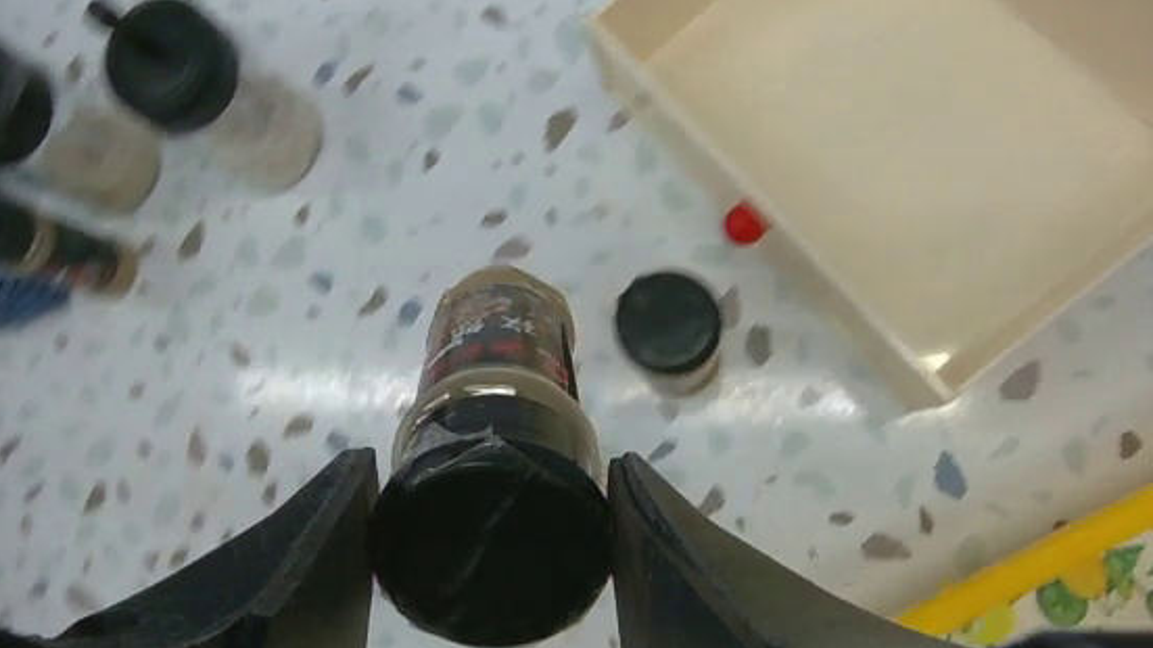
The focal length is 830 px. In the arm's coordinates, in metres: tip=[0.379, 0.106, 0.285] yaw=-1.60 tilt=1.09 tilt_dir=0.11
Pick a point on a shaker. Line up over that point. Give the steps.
Shaker: at (176, 67)
Where the gripper would land: (493, 460)
Offset right in the picture: about -0.196 m
Offset up in the picture: about 0.195 m
Picture right, in the arm's axes = (cos(yaw), sin(yaw)) = (cos(-1.60), sin(-1.60)) = (-0.029, -1.000)
Picture up, in the arm's axes = (-sin(yaw), cos(yaw)) = (1.000, -0.029)
Move = offset right * picture right + offset up * picture up = -0.196 * (-0.029, -1.000) + 0.195 * (1.000, -0.029) = (0.201, 0.190) m
New position = tip + move = (0.379, 0.106) + (0.201, 0.190) = (0.580, 0.296) m
Distance to move = sqrt(0.201^2 + 0.190^2) = 0.277 m
Lined up to begin with (within 0.02 m)? 0.277 >= 0.02, so no
